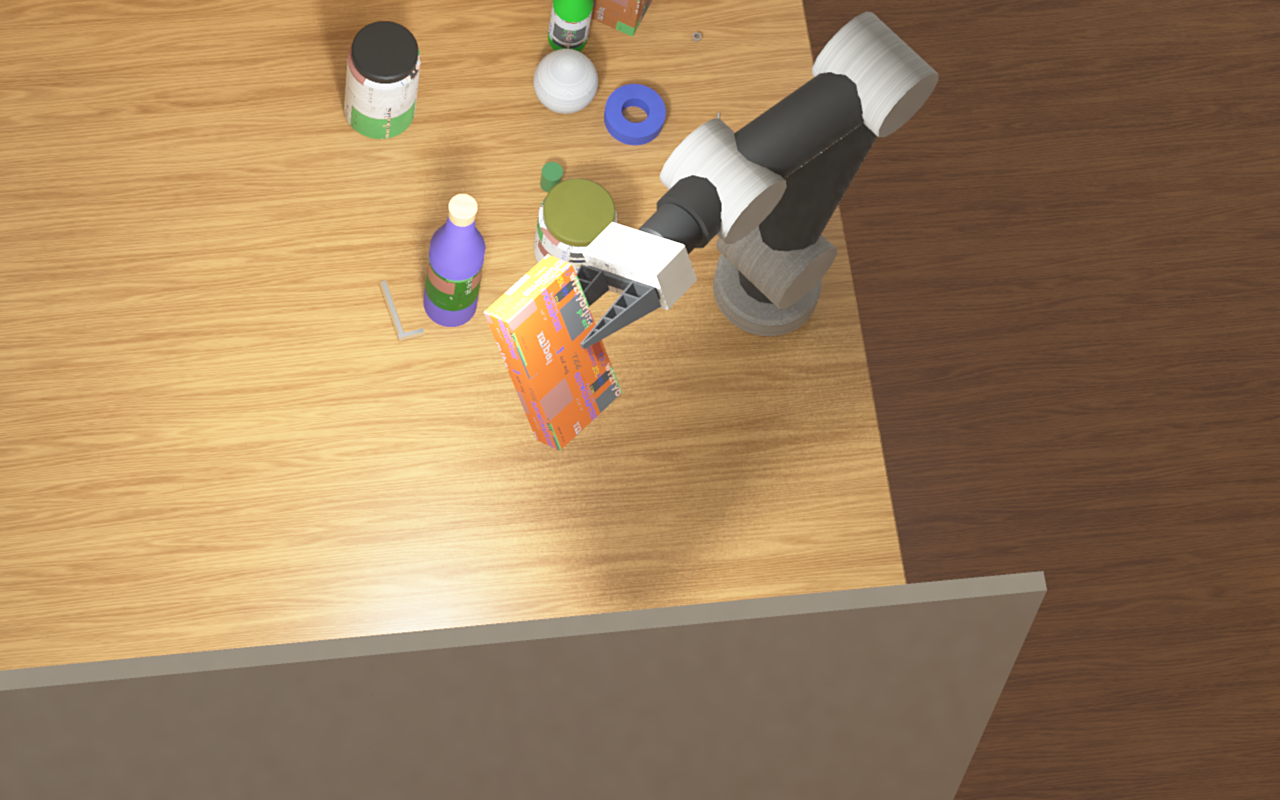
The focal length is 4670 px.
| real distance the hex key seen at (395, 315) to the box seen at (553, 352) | 0.45 metres |
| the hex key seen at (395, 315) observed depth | 5.16 metres |
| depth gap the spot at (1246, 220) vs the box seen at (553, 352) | 1.39 metres |
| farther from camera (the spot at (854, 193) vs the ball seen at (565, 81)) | The spot at (854, 193) |
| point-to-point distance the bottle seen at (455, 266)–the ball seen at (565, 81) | 0.31 metres |
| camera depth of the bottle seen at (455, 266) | 5.04 metres |
